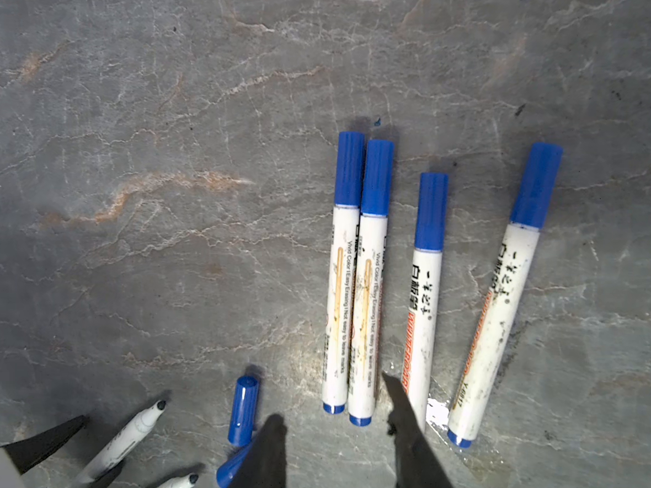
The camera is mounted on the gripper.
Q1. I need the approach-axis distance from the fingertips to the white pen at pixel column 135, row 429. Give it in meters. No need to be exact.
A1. 0.10m.

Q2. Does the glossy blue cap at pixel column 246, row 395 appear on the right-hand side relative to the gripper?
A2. Nope.

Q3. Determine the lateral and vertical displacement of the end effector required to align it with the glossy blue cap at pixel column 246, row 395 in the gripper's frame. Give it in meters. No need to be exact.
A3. 0.05m left and 0.09m down.

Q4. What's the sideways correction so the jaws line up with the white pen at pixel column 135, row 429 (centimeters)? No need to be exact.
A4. 13cm left.

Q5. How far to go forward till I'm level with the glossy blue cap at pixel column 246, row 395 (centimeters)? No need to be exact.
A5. 9cm.

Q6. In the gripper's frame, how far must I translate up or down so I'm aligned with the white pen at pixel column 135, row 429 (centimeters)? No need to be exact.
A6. 13cm down.

